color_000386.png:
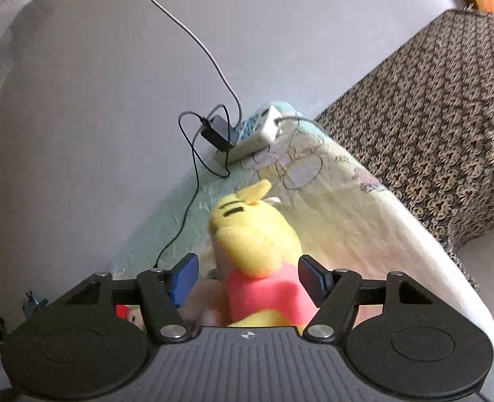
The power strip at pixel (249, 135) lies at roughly 46.9 centimeters from the camera.
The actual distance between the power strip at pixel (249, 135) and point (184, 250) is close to 24.6 centimeters.
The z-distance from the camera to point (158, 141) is 61.7 centimeters.
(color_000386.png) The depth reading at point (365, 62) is 57.9 centimeters.
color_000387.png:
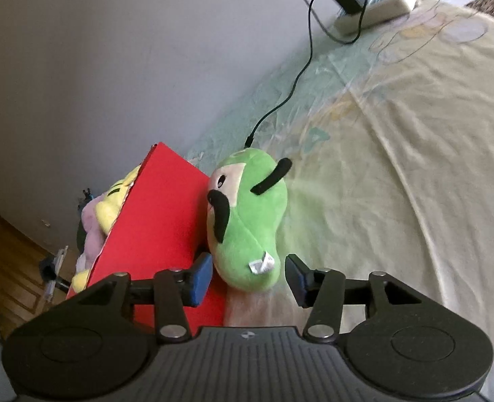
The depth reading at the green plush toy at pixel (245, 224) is 18.0 centimeters.
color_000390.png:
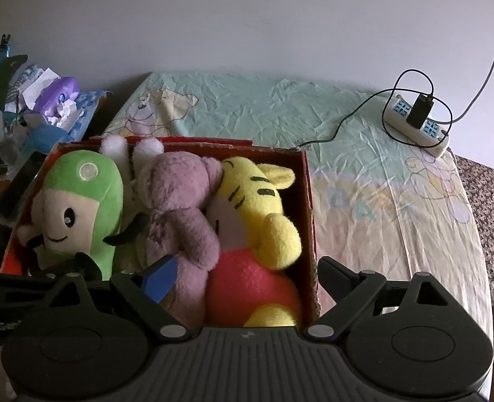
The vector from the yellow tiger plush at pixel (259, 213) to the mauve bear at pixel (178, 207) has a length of 6.1 centimeters.
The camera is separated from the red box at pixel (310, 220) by 19.8 centimeters.
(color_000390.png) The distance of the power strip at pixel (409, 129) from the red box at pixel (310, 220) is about 42.3 centimeters.
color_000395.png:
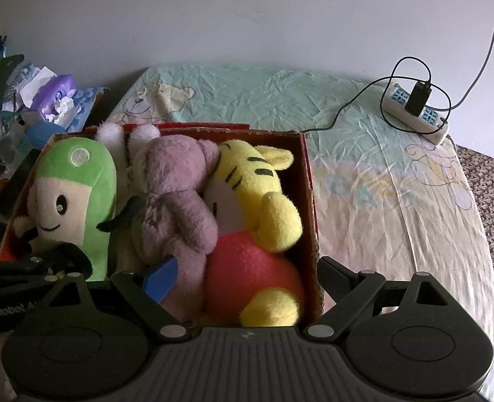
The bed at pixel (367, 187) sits 36.3 centimeters from the camera.
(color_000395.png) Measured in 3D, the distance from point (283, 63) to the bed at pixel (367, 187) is 36.9 centimeters.
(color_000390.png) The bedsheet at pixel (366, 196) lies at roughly 37.3 centimeters from the camera.
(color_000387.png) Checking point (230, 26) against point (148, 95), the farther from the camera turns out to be point (148, 95).
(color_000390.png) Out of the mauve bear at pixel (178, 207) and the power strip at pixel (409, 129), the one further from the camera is the power strip.
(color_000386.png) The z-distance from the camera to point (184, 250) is 45.4 centimeters.
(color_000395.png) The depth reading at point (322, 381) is 4.0 centimeters.
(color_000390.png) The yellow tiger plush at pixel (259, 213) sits 18.8 centimeters from the camera.
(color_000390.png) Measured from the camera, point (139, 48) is 51.6 centimeters away.
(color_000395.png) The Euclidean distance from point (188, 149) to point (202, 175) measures 2.3 centimeters.
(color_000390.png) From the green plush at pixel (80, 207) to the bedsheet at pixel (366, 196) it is 38.1 centimeters.
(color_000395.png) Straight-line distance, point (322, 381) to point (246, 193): 15.0 centimeters.
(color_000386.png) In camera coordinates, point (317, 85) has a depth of 60.3 centimeters.
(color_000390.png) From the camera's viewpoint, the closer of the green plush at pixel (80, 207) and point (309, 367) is point (309, 367).
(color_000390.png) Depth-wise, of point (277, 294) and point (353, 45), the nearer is point (277, 294).
